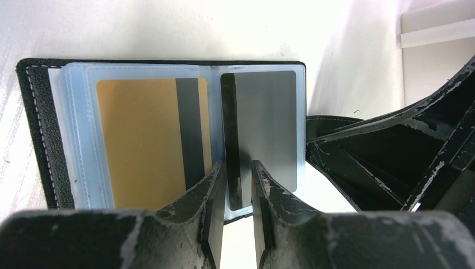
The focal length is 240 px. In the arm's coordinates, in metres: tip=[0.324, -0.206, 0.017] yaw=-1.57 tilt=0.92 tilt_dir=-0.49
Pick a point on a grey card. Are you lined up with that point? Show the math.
Grey card: at (265, 129)
Spot straight below the gripper: (238, 165)
Offset right in the picture ≈ 0.018 m
Offset up in the picture ≈ 0.022 m
Picture right, in the arm's axes = (cos(yaw), sin(yaw)) = (cos(-1.57), sin(-1.57)) = (0.001, -1.000)
Picture up, in the arm's axes = (-sin(yaw), cos(yaw)) = (1.000, 0.001)
Move = offset right × picture right + offset up × picture up = 0.018 × (0.001, -1.000) + 0.022 × (1.000, 0.001) = (0.022, -0.018) m
New position = tip + move = (0.324, -0.206) + (0.022, -0.018) = (0.346, -0.224) m
Length of the move = √(0.022² + (-0.018)²) = 0.028 m
Lined up (within 0.02 m)? 0.028 ≥ 0.02, so no
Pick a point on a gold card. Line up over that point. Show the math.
Gold card: at (148, 143)
Spot straight below the gripper: (238, 165)
Offset right in the picture ≈ -0.053 m
Offset up in the picture ≈ 0.018 m
Picture right, in the arm's axes = (cos(yaw), sin(yaw)) = (cos(-1.57), sin(-1.57)) = (0.001, -1.000)
Picture up, in the arm's axes = (-sin(yaw), cos(yaw)) = (1.000, 0.001)
Move = offset right × picture right + offset up × picture up = -0.053 × (0.001, -1.000) + 0.018 × (1.000, 0.001) = (0.018, 0.053) m
New position = tip + move = (0.324, -0.206) + (0.018, 0.053) = (0.342, -0.153) m
Length of the move = √(0.018² + 0.053²) = 0.056 m
Lined up before moving (within 0.02 m)? 0.056 ≥ 0.02, so no
